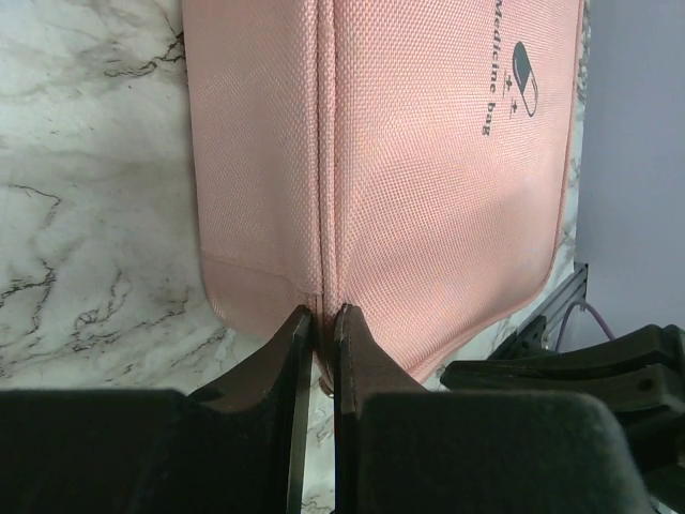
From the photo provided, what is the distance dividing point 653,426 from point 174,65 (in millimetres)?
274

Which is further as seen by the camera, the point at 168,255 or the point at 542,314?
the point at 542,314

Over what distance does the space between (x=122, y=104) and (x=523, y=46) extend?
0.190m

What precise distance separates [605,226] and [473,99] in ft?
2.059

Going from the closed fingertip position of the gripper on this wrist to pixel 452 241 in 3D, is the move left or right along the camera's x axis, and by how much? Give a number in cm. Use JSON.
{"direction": "right", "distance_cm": 5.6}

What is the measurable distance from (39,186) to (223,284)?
7.7 centimetres

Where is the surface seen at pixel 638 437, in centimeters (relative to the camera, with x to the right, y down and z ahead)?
(14.5, 8.6, 20.6)

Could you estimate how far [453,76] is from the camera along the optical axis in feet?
0.550

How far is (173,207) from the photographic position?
0.608 ft

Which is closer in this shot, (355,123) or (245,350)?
(355,123)

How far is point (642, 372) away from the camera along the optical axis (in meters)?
0.205

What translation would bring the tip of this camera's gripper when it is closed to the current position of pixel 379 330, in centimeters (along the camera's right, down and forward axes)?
(2.0, 0.8, 1.6)

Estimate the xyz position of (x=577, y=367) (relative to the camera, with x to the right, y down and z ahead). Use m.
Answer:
(0.130, 0.059, 0.235)

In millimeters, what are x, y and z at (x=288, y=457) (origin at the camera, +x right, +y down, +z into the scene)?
(-7, 25, 53)

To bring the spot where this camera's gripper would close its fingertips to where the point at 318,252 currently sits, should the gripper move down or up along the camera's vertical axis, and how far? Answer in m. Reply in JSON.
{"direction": "up", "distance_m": 0.022}

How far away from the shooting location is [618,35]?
23.61 inches

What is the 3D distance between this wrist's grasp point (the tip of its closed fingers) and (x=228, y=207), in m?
0.060

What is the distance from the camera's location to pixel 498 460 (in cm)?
3.0

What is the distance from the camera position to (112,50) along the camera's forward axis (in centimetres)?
15.9

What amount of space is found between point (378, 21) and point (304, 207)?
0.062 metres

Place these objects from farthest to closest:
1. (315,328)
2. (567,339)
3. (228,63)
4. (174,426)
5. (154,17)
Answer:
(567,339)
(154,17)
(228,63)
(315,328)
(174,426)

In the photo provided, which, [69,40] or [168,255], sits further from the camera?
[168,255]

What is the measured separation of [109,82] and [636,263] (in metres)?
0.770

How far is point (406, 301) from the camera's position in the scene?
0.570 feet

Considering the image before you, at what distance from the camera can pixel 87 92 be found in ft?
0.508

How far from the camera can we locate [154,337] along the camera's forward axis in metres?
0.187

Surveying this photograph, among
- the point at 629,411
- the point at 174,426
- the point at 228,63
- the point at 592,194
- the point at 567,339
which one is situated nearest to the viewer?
the point at 174,426
